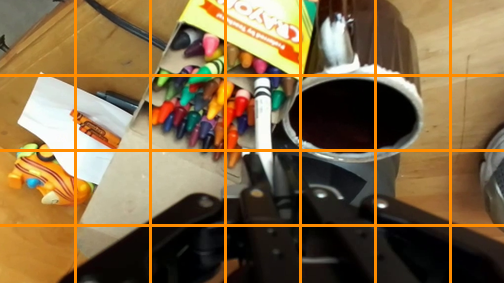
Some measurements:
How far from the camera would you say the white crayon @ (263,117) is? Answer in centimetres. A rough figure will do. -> About 19 centimeters.
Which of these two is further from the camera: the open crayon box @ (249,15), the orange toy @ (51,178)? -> The orange toy.
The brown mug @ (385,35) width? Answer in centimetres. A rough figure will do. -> About 6 centimeters.
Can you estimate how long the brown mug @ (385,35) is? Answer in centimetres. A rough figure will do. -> About 10 centimeters.
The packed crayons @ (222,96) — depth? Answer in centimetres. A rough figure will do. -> About 20 centimeters.
